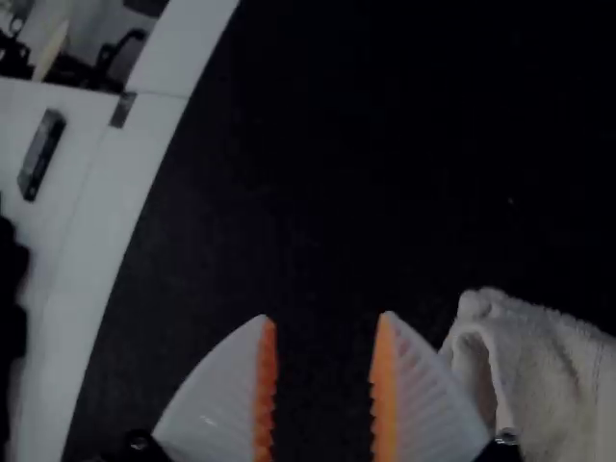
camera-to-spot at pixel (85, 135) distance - 0.646 meters
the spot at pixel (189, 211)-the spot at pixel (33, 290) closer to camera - The spot at pixel (189, 211)
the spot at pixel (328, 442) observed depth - 0.286 meters
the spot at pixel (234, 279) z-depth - 0.363 meters
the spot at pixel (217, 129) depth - 0.415 meters
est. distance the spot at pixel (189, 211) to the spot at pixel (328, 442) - 0.217 meters
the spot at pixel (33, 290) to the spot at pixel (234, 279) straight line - 0.439 meters
